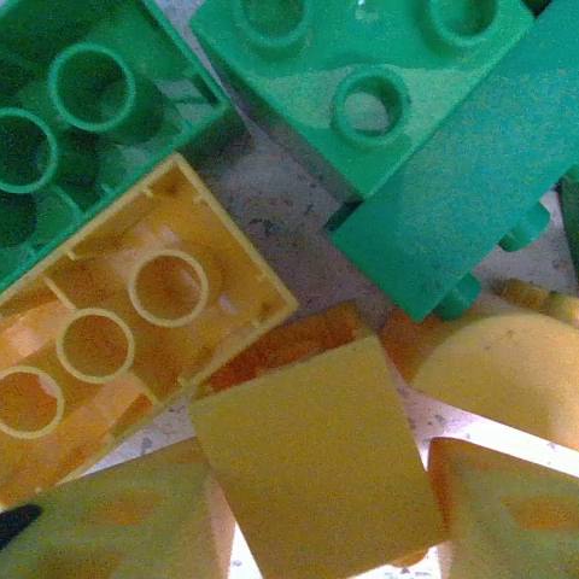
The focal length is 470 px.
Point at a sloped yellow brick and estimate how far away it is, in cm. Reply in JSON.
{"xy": [315, 466], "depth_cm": 6.9}
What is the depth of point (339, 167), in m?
0.061
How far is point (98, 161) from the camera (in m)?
0.090
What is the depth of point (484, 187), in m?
0.069
